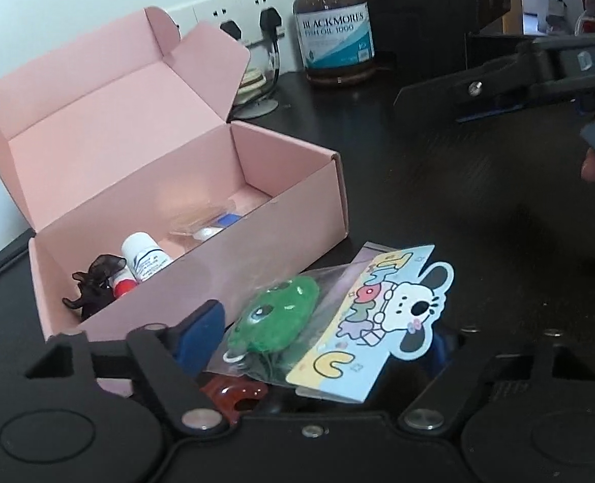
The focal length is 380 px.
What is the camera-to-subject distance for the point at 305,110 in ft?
1.401

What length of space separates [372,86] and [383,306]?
15.78 inches

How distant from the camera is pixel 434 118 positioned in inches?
5.69

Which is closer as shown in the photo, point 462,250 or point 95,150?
point 462,250

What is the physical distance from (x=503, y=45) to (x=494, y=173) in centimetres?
27.0

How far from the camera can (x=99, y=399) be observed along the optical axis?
0.061m

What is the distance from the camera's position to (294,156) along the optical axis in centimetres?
23.7

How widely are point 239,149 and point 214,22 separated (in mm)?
315

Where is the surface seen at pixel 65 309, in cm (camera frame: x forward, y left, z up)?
(17.6, 12.5, -3.9)

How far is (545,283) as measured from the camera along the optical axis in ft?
0.566

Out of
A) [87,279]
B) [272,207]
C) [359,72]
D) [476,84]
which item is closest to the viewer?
[476,84]

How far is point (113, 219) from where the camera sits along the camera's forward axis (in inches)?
9.58

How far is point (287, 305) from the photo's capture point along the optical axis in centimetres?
16.3

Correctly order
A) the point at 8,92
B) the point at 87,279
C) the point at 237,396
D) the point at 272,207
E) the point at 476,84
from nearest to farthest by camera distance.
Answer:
the point at 476,84 < the point at 237,396 < the point at 272,207 < the point at 87,279 < the point at 8,92

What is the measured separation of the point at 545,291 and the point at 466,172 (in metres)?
0.126

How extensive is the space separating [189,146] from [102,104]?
0.310ft

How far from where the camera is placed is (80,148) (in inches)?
9.82

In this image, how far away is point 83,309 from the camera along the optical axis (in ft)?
0.634

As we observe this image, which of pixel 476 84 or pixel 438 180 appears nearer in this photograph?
pixel 476 84

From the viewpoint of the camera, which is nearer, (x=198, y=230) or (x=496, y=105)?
(x=496, y=105)

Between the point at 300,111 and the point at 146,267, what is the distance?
28.3 cm

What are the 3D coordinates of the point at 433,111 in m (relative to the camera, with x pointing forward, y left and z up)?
(0.143, -0.056, 0.053)

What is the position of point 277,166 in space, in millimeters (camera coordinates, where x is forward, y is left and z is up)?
(258, 14, 51)
